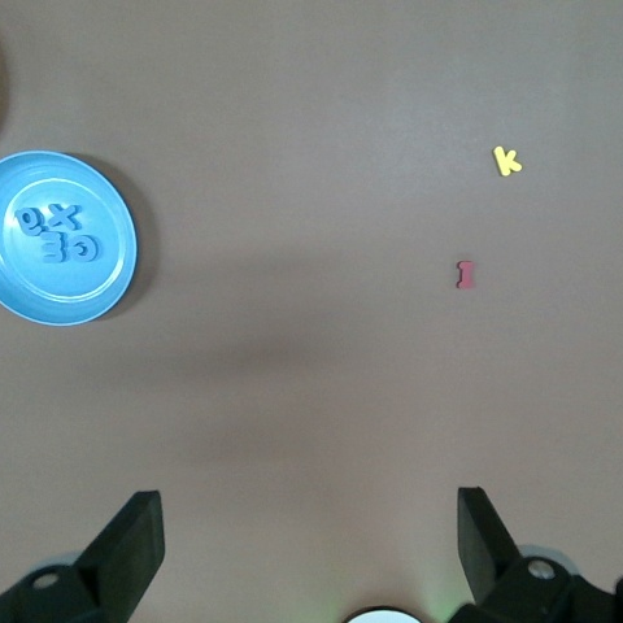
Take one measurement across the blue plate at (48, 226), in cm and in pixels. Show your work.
Physical span: about 19.7 cm
Opposite edges: (49, 152), (49, 323)
Span in pixels = 323 - 152 = 171 px
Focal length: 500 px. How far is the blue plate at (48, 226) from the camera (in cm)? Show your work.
Depth = focal length * physical span / span in pixels = 500 * 19.7 / 171 = 57.6 cm
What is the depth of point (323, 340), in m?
0.618
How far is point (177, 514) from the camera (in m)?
0.678
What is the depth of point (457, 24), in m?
0.534
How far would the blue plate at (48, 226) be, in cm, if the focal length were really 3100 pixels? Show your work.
Depth = focal length * physical span / span in pixels = 3100 * 19.7 / 171 = 357.1 cm
